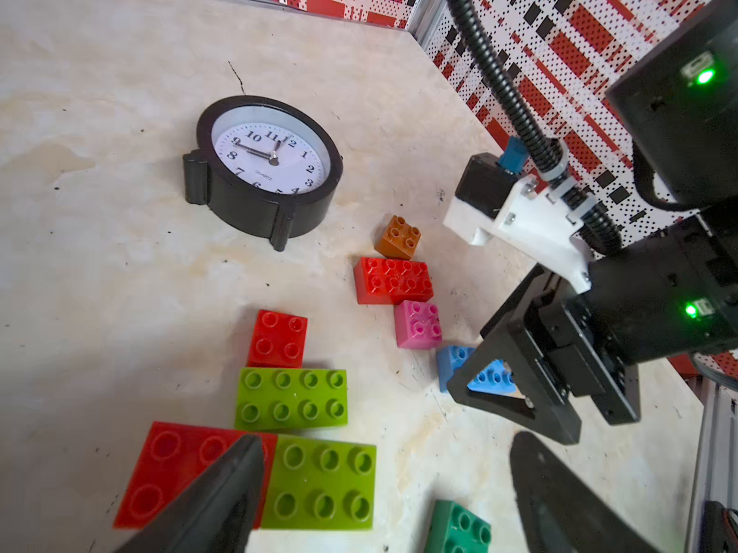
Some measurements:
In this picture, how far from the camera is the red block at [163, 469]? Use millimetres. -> 120 mm
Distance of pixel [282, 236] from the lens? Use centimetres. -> 23 cm
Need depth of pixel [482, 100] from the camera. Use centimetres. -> 57 cm
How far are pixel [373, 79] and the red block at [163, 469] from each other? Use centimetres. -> 45 cm
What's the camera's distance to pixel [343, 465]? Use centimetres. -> 14 cm
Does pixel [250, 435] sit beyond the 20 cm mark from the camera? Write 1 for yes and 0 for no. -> 0
